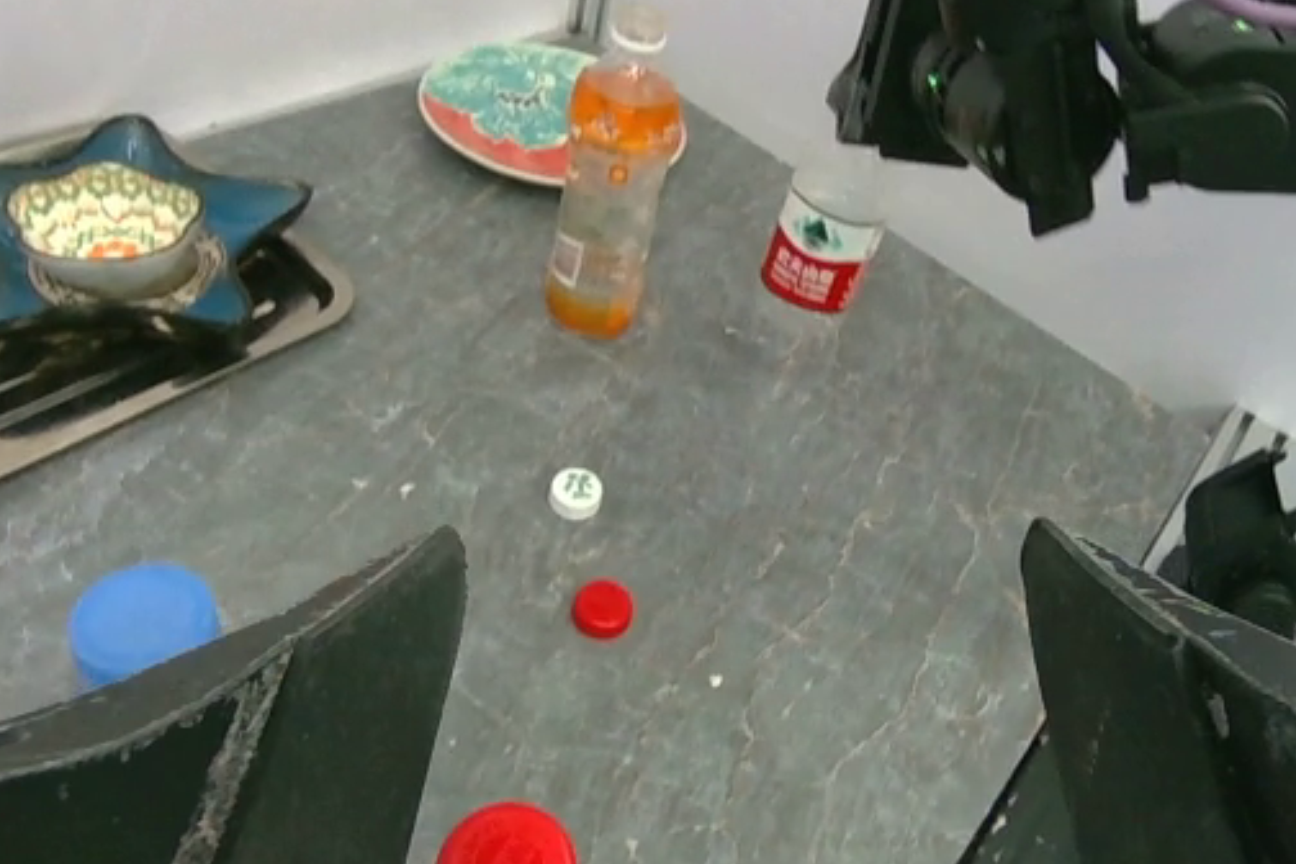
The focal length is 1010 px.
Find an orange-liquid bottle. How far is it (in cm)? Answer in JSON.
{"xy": [623, 106], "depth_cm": 56.7}
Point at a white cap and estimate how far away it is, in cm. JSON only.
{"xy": [577, 487], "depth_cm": 58.6}
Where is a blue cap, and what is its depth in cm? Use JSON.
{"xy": [142, 615], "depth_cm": 24.7}
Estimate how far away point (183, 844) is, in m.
0.08
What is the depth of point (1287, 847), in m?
0.08
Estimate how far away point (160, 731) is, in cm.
7.7
